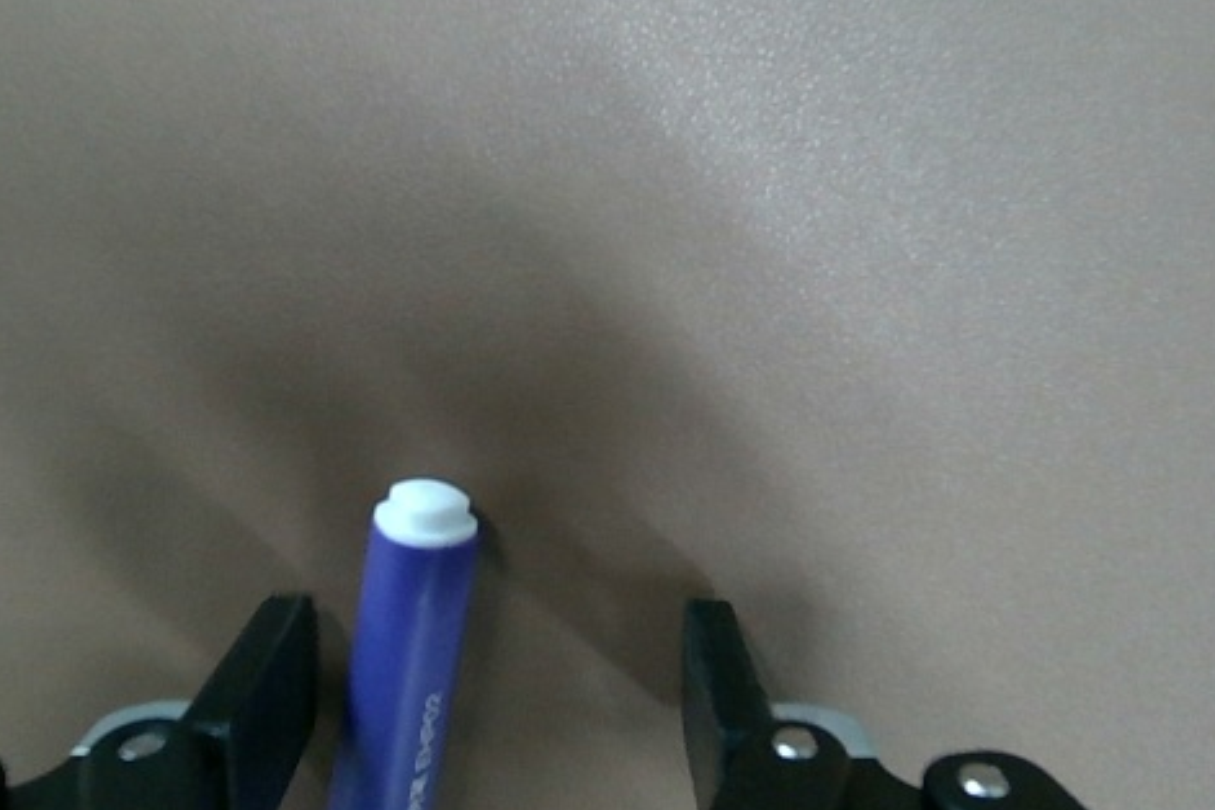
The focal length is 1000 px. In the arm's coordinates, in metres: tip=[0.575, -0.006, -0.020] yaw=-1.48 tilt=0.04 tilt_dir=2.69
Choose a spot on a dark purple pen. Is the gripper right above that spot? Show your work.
Dark purple pen: at (401, 700)
Where the gripper would land: (494, 649)
Offset right in the image ≈ -0.011 m
Offset up in the image ≈ 0.006 m (measured in the arm's xy plane; from this camera angle, the point appears below the landing spot)
Image right, in the arm's axes = (cos(yaw), sin(yaw)) = (cos(-1.48), sin(-1.48)) = (0.091, -0.996)
Image up, in the arm's axes = (-sin(yaw), cos(yaw)) = (0.996, 0.091)
Move = offset right × image right + offset up × image up = -0.011 × (0.091, -0.996) + 0.006 × (0.996, 0.091) = (0.005, 0.012) m
Goal = tip + move = (0.575, -0.006) + (0.005, 0.012) = (0.580, 0.006) m
Distance to move = √(0.005² + 0.012²) = 0.013 m
Lined up (within 0.02 m)? 0.013 < 0.02, so yes
